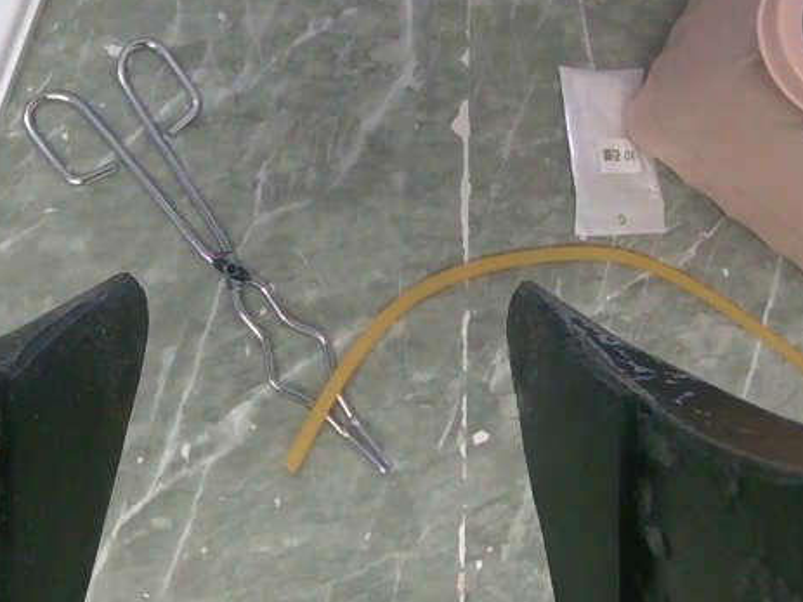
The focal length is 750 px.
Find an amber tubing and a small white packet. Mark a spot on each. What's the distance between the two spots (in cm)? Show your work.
Amber tubing: at (580, 252), depth ≈ 40.7 cm
Small white packet: at (614, 174), depth ≈ 41.9 cm
Difference across the image ≈ 4.9 cm
Depth difference = 41.9 - 40.7 = 1.2 cm
Total distance = sqrt(difference across the image^2 + depth difference^2) = sqrt(4.9^2 + 1.2^2) = 5.0 cm
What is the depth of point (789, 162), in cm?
34.3
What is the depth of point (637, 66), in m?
0.440
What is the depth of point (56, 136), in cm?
35.0
